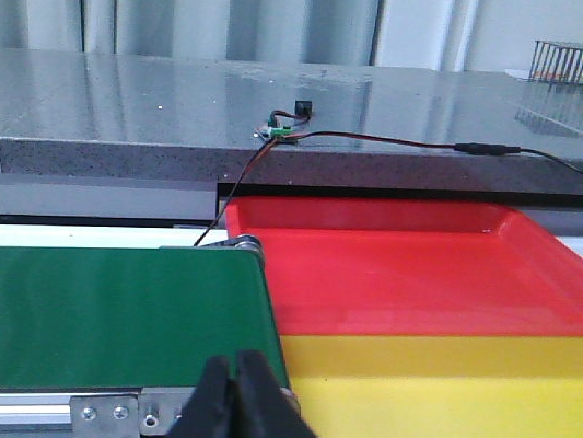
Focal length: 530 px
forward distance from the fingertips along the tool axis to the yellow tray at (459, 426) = 18.2 centimeters
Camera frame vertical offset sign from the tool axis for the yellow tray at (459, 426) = Down
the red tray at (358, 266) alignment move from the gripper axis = Right 12.6 centimeters, then down 13.1 centimeters
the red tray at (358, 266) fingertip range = 43.1 centimeters
